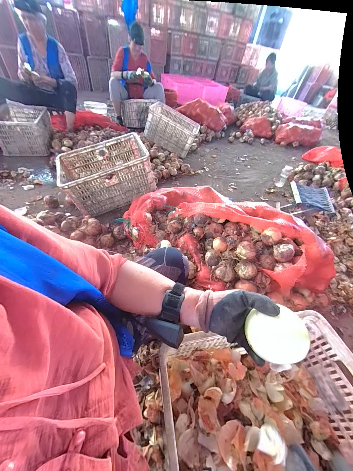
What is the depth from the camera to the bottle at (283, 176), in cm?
162.8
